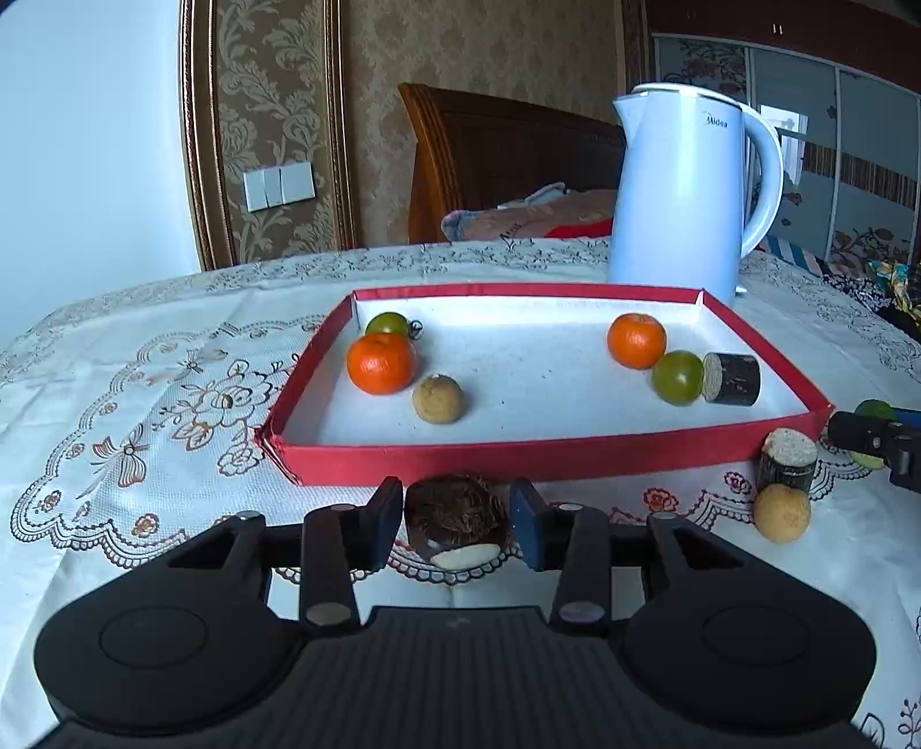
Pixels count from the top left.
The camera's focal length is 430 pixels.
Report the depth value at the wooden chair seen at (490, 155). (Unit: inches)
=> The camera is separated from the wooden chair seen at (490, 155) by 49.7 inches.
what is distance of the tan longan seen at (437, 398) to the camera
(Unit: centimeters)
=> The tan longan seen at (437, 398) lies at roughly 23.4 centimeters from the camera.
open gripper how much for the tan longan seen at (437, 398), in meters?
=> The tan longan seen at (437, 398) has a width of 0.029 meters.
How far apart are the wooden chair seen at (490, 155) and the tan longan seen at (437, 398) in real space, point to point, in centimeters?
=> A straight line from the wooden chair seen at (490, 155) to the tan longan seen at (437, 398) would be 127.7 centimeters long.
